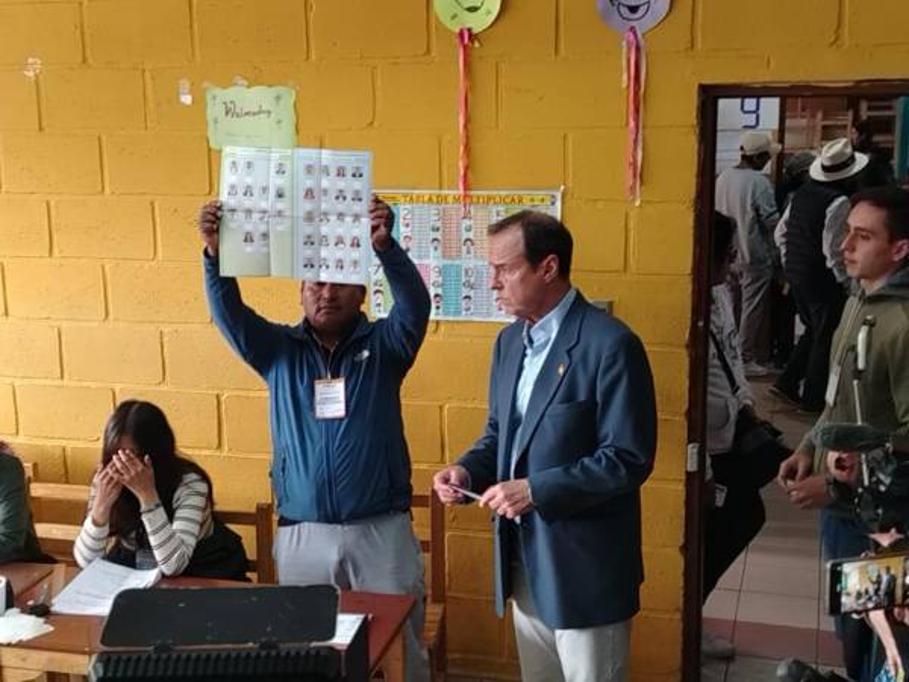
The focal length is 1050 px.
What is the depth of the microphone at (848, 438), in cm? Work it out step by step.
Edges: (814, 436), (890, 440)
Actual span parallel to the image plane ≈ 15.8 cm
Apparent span = sqrt((890 - 814)^2 + (440 - 436)^2) = 76 px
Depth = focal length * actual span / apparent span = 1050 * 15.8 / 76 = 218.3 cm
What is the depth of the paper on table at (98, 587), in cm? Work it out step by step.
Edges: (50, 610), (159, 572)
Actual span parallel to the image plane ≈ 26.3 cm
Apparent span = sqrt((159 - 50)^2 + (610 - 572)^2) = 115 px
Depth = focal length * actual span / apparent span = 1050 * 26.3 / 115 = 240.1 cm
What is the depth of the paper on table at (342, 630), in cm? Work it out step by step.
Edges: (317, 644), (367, 616)
Actual span parallel to the image plane ≈ 11.6 cm
Apparent span = sqrt((367 - 317)^2 + (644 - 616)^2) = 57 px
Depth = focal length * actual span / apparent span = 1050 * 11.6 / 57 = 213.7 cm
